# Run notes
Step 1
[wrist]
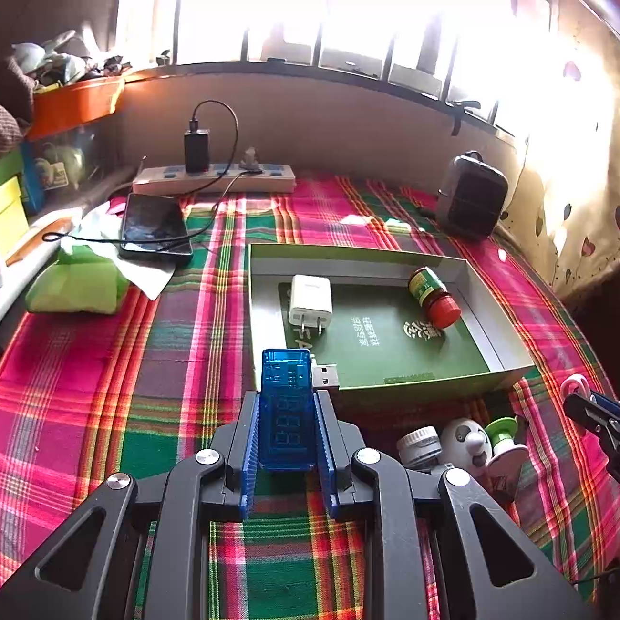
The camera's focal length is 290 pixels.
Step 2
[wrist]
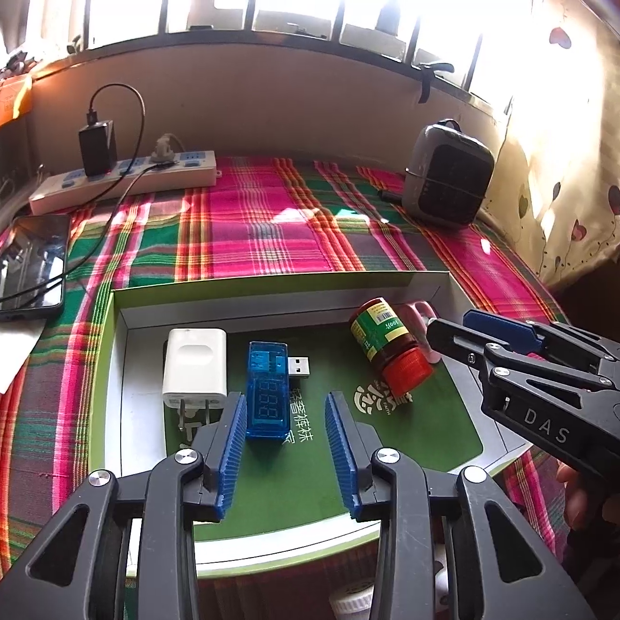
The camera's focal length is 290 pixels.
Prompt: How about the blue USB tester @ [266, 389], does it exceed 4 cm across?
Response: no

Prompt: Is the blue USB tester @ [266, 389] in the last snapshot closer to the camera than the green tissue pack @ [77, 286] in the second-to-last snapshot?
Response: yes

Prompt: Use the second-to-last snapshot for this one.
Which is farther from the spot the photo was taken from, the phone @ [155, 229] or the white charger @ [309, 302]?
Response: the phone

